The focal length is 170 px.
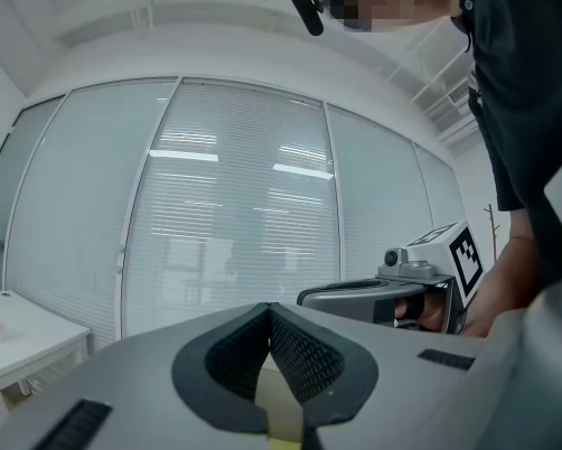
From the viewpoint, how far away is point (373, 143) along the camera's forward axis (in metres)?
1.229

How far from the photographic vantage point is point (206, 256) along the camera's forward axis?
0.719 m

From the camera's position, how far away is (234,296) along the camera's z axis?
0.717 meters

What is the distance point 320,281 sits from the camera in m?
0.847

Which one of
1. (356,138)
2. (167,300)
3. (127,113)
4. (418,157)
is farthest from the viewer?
(418,157)

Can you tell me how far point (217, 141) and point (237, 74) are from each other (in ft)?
2.281

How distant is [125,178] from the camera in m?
0.656

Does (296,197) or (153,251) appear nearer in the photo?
(153,251)

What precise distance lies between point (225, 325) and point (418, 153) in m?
2.195

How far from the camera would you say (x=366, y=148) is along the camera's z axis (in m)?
1.186

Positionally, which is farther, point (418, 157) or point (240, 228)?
point (418, 157)

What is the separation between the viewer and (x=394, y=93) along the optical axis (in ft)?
5.574

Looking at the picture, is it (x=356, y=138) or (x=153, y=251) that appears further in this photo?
(x=356, y=138)

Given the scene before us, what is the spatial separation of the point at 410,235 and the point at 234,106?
1549 millimetres

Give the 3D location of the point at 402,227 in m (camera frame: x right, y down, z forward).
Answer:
(0.899, 0.024, 1.119)

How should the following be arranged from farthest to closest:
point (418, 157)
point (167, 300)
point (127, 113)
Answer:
point (418, 157)
point (127, 113)
point (167, 300)

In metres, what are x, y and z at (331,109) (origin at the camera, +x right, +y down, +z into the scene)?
(0.422, -0.931, 1.183)

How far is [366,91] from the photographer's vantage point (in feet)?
4.770

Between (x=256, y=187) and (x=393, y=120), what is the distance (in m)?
1.725

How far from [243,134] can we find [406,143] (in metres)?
1.635

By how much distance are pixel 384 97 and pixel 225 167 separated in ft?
6.757

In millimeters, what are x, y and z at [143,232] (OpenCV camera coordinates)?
(-637, 38, 651)

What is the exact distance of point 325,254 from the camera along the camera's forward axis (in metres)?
0.887
